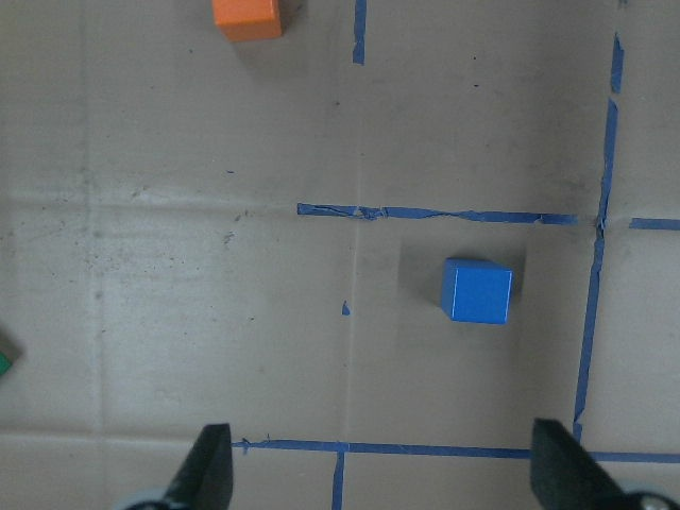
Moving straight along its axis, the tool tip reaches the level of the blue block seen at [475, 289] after 10.6 inches.
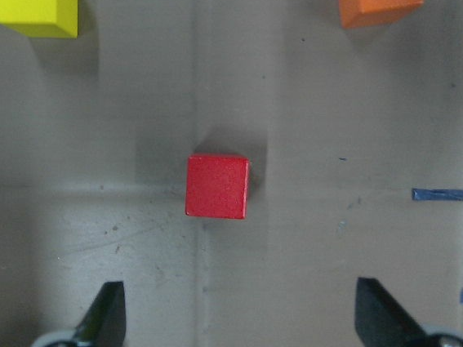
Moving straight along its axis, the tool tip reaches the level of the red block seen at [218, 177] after 5.2 inches.
